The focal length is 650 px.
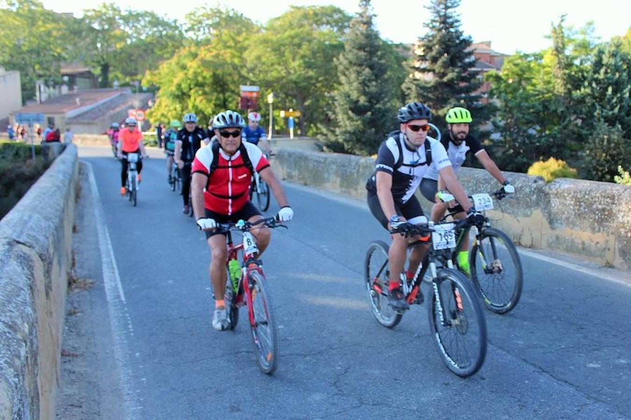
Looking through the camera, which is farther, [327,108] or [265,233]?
[327,108]

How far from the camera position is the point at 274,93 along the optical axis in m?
45.8

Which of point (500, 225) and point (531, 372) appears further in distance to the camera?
point (500, 225)

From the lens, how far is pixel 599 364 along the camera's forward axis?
4.71 m

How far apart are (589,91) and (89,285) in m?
21.4

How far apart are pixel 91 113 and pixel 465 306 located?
7705 centimetres

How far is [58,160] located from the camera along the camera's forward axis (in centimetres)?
1723

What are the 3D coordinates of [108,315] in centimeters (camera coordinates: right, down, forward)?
(-203, 104, 639)

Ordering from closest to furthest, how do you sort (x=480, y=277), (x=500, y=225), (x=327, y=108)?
(x=480, y=277) < (x=500, y=225) < (x=327, y=108)

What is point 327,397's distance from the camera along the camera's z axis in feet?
14.3

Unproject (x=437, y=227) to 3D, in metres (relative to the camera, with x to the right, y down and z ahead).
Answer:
(0.91, 0.13, 4.84)

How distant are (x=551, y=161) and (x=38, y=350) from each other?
8833 mm

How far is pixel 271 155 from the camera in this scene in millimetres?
13969

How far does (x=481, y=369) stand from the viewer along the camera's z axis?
4.70 meters

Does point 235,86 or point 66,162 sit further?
point 235,86

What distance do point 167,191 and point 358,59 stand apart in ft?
65.9

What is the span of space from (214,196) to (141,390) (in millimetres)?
1706

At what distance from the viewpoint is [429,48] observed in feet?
100

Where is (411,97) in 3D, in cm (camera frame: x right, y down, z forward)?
(445, -520, 3016)

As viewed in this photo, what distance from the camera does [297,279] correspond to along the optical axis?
7.54 metres

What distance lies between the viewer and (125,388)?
4.63 m

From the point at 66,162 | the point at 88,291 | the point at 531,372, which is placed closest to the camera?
the point at 531,372

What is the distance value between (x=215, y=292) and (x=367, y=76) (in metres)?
30.4
